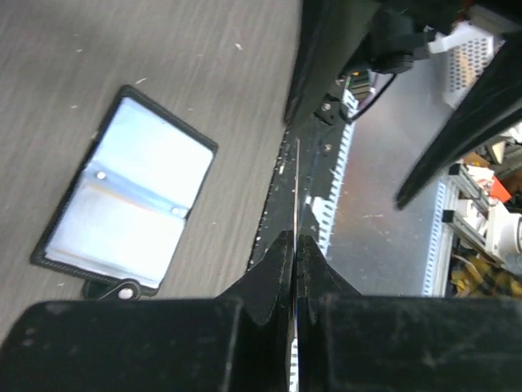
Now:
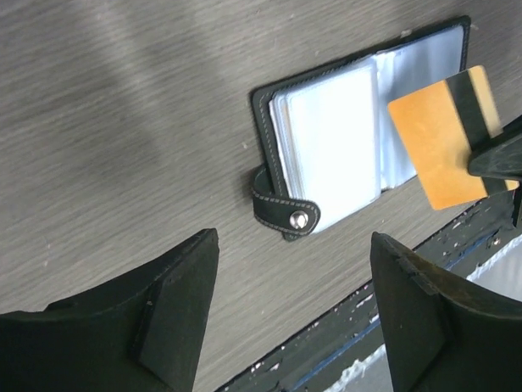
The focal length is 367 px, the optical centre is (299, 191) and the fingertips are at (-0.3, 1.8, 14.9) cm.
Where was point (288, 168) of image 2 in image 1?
[100, 270]
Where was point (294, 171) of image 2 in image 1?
[105, 267]
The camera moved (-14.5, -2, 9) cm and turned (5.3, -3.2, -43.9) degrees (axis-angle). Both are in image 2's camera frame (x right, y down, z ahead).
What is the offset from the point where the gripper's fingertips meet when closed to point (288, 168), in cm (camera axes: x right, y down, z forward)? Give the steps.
Match in image 1: (100, 270)
Lens distortion: small
Corrected for the turn = (100, 270) rotated by (-5.3, 3.2, 43.9) degrees = (112, 150)
Shift in x = 112 − 288 = -176 px
Pixels from centre = 112 − 299 = -187 px
Depth = (focal length × move right − pixels from centre × move ahead) ÷ shift = (367 × (-14.5) − (-187) × 9) ÷ (-176) = (-5321.5 − (-1683)) ÷ (-176) = -3638.5 ÷ (-176) = 20.7 cm
Right of the camera = (x − centre x) × depth ÷ focal length = (288 − 299) × 20.7 ÷ 367 = -0.6 cm
Down from the camera = (y − centre y) × depth ÷ focal length = (168 − 191) × 20.7 ÷ 367 = -1.3 cm
Offset = (right, down, depth) − fingertips = (-0.6, -1.3, 20.7) − (-0.3, 1.8, 14.9) = (-0.3, -3.1, 5.8) cm
If I closed now, would that point be between the fingertips? no
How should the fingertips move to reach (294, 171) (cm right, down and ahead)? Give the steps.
Match in image 1: (105, 267)
Lens distortion: small
Corrected for the turn = (105, 267) rotated by (-5.3, 3.2, 43.9) degrees = (118, 151)
Shift in x = 118 − 294 = -176 px
Pixels from centre = 118 − 299 = -181 px
Depth = (focal length × move right − pixels from centre × move ahead) ÷ shift = (367 × (-14.5) − (-181) × 9) ÷ (-176) = (-5321.5 − (-1629)) ÷ (-176) = -3692.5 ÷ (-176) = 21.0 cm
Right of the camera = (x − centre x) × depth ÷ focal length = (294 − 299) × 21.0 ÷ 367 = -0.3 cm
Down from the camera = (y − centre y) × depth ÷ focal length = (171 − 191) × 21.0 ÷ 367 = -1.1 cm
Offset = (right, down, depth) − fingertips = (-0.3, -1.1, 21.0) − (-0.3, 1.8, 14.9) = (0.0, -2.9, 6.1) cm
If I closed now, would that point be between the fingertips? no
